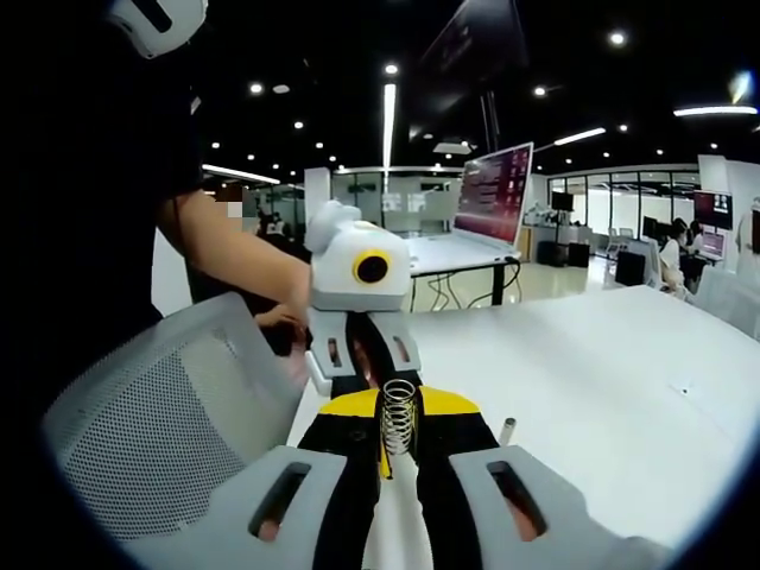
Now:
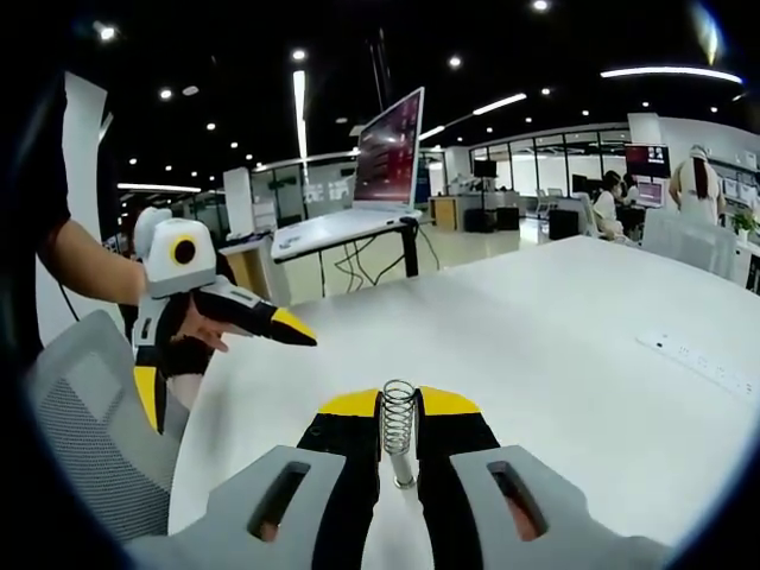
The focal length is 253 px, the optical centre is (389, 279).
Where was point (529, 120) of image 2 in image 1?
[606, 155]
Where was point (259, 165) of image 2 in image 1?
[341, 168]
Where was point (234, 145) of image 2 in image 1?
[319, 145]
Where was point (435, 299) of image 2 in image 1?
[519, 329]
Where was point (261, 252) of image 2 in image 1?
hidden
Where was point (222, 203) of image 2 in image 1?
[300, 198]
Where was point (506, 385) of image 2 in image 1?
[569, 403]
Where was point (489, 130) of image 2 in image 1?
[569, 161]
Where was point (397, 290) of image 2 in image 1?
[486, 317]
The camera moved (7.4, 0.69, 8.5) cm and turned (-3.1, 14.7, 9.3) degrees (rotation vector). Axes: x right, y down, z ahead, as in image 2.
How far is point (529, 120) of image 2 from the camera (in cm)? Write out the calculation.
Match in image 1: (606, 155)
Lens distortion: too large to triangulate
Depth by eye ~ 417.7 cm
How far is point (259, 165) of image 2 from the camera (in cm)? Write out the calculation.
Match in image 1: (341, 168)
Lens distortion: too large to triangulate
Depth by eye ~ 471.5 cm
